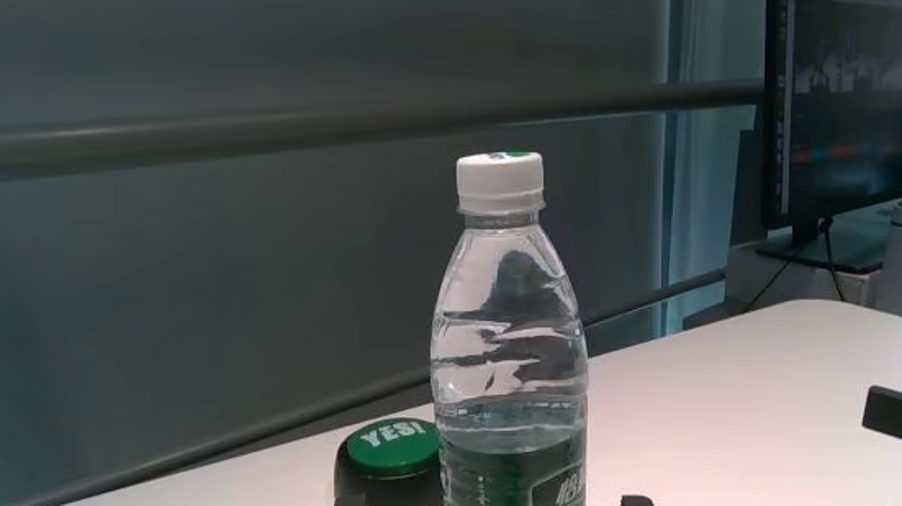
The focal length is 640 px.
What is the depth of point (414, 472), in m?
0.402
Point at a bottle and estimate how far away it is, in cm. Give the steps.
Pixel: (509, 364)
Edge pixels: (434, 395), (585, 395)
Size in pixels = 585 − 434 = 151 px
Actual size ≈ 5.8 cm
Distance = focal length × actual size ÷ size in pixels = 640 × 5.8 ÷ 151 = 24.6 cm
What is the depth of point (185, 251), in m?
0.879
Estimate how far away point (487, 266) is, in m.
0.233
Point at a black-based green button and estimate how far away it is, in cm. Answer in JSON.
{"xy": [390, 459], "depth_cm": 40.8}
